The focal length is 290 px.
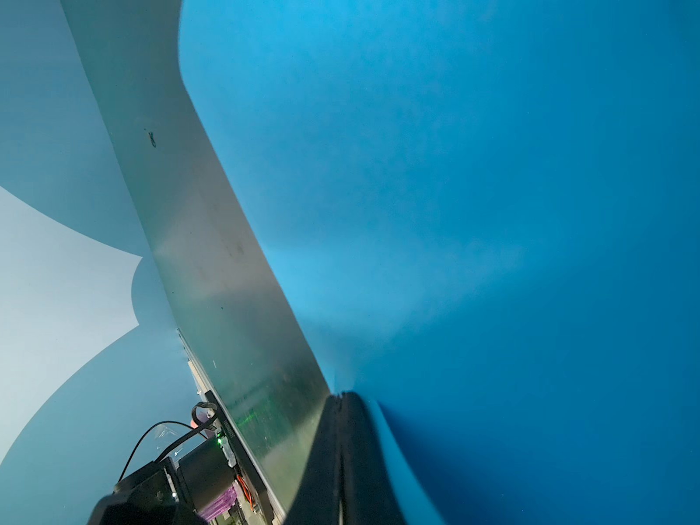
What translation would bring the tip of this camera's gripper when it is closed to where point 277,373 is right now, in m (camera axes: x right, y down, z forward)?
(-0.034, 0.011, 0.065)

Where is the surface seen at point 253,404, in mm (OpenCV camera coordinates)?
(-79, 107, 241)

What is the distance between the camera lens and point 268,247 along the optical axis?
0.103 metres

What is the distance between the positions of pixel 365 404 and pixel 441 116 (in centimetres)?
7.6

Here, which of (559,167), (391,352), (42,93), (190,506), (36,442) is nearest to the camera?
(559,167)

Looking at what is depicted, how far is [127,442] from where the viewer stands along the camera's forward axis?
60.2 cm

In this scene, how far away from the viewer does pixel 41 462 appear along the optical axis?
51.5 centimetres

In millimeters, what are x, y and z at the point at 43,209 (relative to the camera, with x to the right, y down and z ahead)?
(-494, -80, 440)

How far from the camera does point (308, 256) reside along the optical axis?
3.41 inches

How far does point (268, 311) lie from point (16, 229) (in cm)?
56.8

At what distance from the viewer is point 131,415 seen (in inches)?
23.42

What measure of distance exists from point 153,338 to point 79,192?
0.289 metres

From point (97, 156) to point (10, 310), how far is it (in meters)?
0.265

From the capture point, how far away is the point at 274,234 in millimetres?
96

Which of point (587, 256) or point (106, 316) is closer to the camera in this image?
point (587, 256)

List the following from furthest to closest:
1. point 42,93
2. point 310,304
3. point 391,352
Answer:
point 42,93 > point 310,304 > point 391,352

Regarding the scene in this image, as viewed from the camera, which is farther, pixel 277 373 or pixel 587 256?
pixel 277 373

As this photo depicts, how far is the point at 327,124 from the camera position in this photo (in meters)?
0.057

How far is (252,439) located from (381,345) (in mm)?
291

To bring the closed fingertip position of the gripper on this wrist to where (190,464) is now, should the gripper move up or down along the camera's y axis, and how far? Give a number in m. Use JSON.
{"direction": "down", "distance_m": 0.190}

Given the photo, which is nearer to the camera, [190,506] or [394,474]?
[394,474]

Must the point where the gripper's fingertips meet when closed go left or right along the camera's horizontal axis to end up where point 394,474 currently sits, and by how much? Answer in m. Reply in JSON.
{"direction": "right", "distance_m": 0.019}

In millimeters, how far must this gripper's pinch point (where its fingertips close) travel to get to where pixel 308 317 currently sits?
29

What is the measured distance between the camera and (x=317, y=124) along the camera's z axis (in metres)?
0.059

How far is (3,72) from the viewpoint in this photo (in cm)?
38.2

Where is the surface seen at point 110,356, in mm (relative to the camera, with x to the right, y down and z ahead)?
(-457, 166, 545)

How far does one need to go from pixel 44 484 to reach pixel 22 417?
13.8cm
